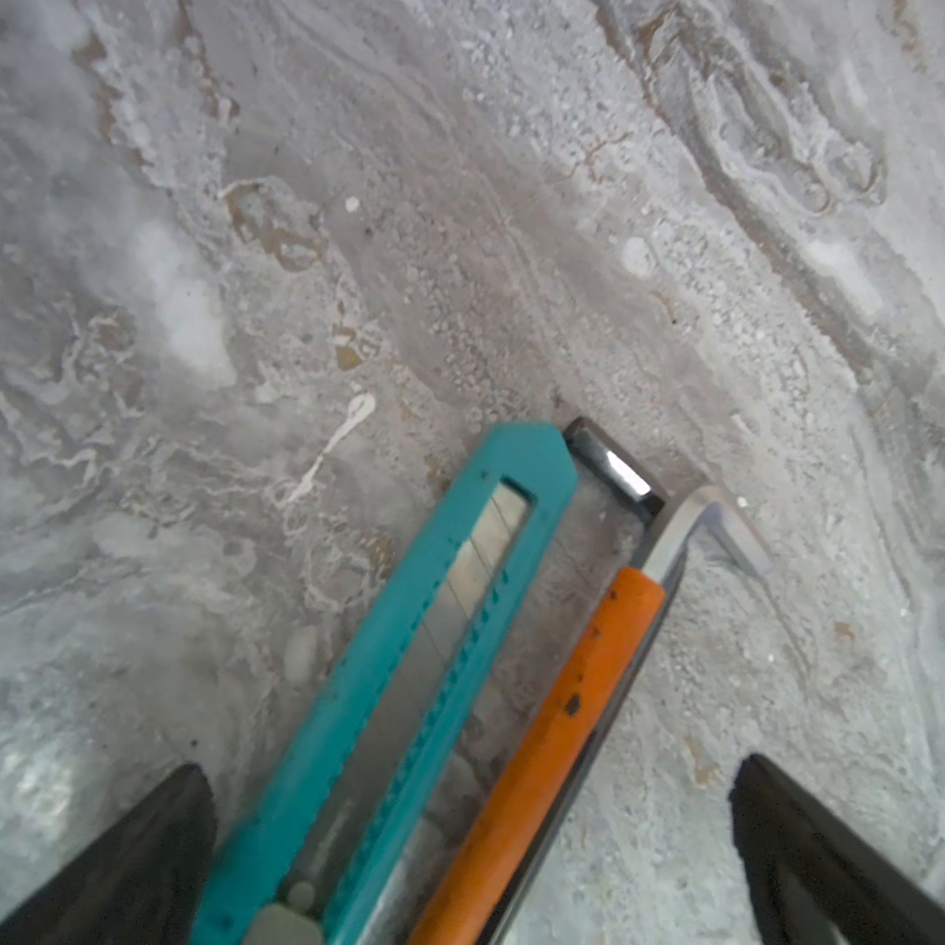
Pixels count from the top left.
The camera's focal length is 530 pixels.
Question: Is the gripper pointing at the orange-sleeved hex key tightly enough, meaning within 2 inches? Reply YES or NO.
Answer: YES

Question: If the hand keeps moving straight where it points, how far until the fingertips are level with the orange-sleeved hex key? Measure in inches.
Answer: approximately 0.4 inches

